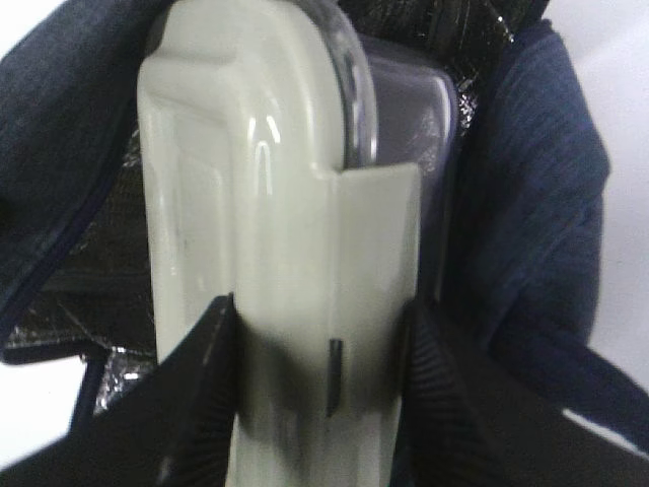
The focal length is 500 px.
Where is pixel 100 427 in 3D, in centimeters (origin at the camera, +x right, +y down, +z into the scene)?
(-3.1, 2.8, 6.9)

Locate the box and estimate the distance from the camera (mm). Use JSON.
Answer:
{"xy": [265, 183], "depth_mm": 92}

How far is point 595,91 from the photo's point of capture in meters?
0.303

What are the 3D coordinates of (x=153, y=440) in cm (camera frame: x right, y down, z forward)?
(-2.2, 2.8, 6.5)

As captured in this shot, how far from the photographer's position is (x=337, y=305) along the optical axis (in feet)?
0.307

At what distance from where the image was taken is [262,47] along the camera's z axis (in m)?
0.094

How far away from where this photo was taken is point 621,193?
0.280 m

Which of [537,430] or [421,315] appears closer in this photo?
[537,430]

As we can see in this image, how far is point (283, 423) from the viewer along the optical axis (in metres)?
0.102

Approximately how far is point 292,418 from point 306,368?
12mm

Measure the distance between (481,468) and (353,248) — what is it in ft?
0.135

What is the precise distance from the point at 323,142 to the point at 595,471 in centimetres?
6.1

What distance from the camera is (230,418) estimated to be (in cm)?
10.1

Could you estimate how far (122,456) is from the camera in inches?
2.41

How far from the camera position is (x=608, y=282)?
267 mm

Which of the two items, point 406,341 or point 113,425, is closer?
point 113,425

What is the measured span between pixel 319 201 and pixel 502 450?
0.155 feet
